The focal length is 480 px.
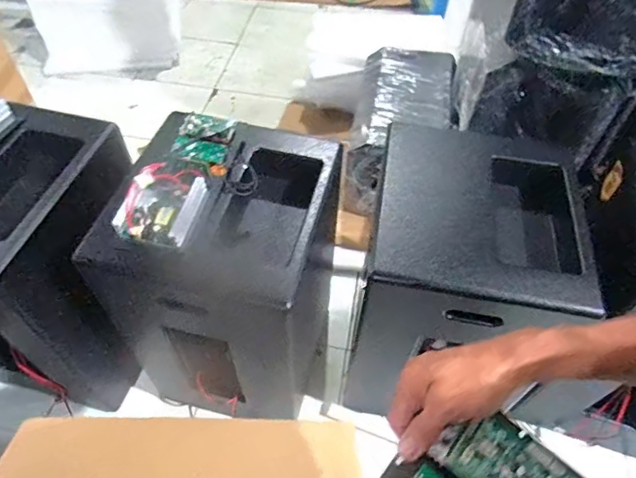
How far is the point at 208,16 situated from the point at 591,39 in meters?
1.878

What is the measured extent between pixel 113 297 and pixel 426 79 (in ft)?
4.417

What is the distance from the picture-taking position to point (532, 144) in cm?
133.2

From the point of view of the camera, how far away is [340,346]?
57.00 inches

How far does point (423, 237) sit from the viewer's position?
88.6cm

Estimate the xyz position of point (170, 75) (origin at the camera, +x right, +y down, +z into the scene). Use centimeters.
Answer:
(-68.9, -76.6, 222.7)

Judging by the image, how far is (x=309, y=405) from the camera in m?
1.358

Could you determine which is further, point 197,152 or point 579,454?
point 579,454

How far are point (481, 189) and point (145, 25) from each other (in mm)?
1819

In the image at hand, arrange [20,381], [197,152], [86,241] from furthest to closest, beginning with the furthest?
[20,381]
[197,152]
[86,241]

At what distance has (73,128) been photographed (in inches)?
39.87

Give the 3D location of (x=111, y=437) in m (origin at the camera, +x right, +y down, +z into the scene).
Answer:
(-0.282, 0.271, 0.650)

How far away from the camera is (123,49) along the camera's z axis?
2.170m

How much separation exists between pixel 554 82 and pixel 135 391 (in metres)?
1.404

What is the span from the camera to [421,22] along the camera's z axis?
2078 mm

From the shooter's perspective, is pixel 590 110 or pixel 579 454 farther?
pixel 579 454

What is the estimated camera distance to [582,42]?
1.106 m

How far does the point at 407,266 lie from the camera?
858 mm

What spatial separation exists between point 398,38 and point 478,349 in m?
1.961

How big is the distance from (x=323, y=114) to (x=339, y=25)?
0.468 metres

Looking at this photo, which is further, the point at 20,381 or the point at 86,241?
the point at 20,381

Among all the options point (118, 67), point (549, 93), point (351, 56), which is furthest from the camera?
point (118, 67)

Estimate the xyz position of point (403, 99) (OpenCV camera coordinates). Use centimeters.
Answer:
(29.5, -48.3, 164.6)
